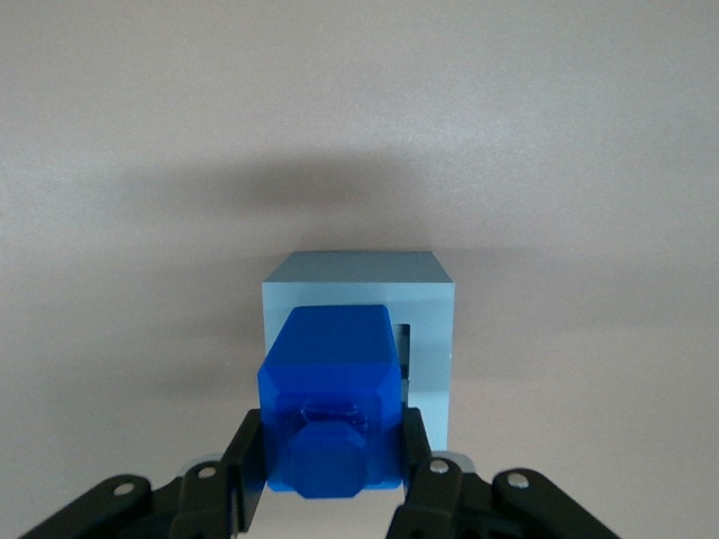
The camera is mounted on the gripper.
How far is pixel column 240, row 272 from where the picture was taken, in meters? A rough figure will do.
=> 0.28 m
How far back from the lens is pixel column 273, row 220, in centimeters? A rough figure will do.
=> 27 cm
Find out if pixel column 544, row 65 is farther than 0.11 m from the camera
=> Yes
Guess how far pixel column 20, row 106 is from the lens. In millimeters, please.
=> 262 mm
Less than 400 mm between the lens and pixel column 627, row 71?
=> Yes
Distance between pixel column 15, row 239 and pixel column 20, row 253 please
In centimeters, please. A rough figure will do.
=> 1 cm
